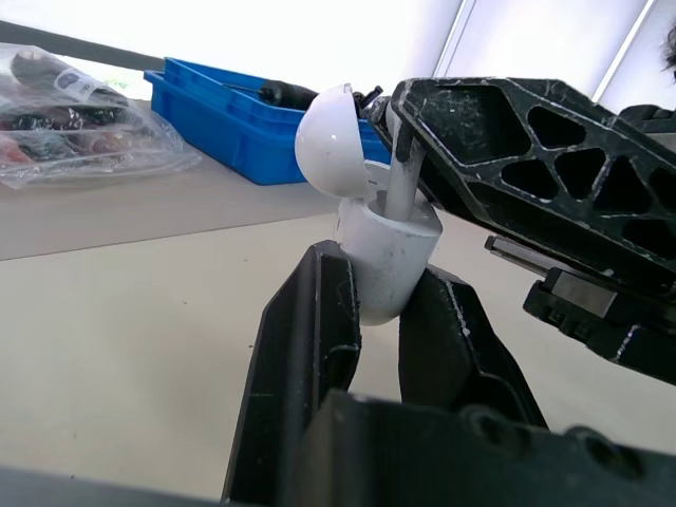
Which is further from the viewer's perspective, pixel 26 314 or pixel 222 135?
pixel 222 135

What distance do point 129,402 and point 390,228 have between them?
0.155 metres

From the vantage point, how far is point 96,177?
1.081 ft

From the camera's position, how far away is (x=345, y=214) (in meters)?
0.082

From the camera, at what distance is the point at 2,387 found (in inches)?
6.37

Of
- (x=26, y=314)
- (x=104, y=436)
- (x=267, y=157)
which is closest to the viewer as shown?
(x=104, y=436)

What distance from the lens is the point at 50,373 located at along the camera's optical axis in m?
0.174

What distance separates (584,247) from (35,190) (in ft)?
1.158

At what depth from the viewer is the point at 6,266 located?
0.726 feet

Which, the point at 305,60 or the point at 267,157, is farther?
the point at 305,60

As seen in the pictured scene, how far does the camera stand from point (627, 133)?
6.3 cm

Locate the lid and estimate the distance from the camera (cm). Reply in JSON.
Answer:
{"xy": [333, 138], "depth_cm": 7.2}

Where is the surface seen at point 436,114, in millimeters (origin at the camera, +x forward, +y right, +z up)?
(64, 15, 22)

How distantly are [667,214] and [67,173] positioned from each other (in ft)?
1.162

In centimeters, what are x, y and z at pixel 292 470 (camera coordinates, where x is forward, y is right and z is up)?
(5.6, -0.6, -2.9)

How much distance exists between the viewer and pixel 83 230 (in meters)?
0.277

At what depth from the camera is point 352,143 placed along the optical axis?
0.233 feet

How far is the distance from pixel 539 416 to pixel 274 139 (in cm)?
40.1

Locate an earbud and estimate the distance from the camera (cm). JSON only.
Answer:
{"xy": [401, 180], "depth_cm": 7.6}
